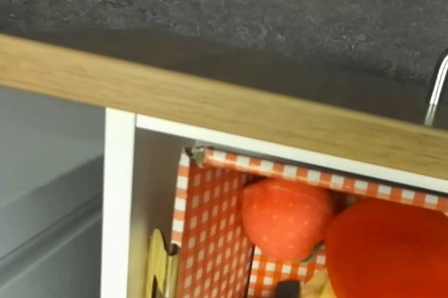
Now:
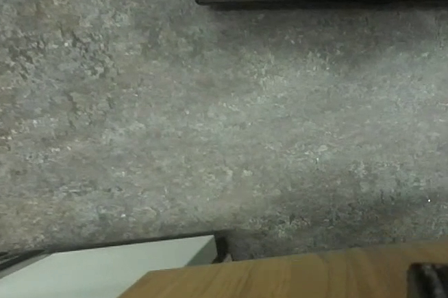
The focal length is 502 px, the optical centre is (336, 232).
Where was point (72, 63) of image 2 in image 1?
out of view
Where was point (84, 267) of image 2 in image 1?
hidden
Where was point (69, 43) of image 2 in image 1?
out of view
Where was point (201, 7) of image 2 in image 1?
out of view
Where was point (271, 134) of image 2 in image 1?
[315, 6]
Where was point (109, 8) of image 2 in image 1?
out of view
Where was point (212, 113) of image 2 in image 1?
out of view
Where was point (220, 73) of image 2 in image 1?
out of view
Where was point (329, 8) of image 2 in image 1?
out of view
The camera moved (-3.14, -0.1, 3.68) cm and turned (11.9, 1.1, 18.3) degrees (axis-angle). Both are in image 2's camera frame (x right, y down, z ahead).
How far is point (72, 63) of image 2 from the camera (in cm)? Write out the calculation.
Same point in image 1: out of view, so can't triangulate
Depth by eye ≈ 95.0 cm
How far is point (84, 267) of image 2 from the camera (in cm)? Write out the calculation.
Same point in image 1: hidden, so can't triangulate
Depth by eye ≈ 76.0 cm
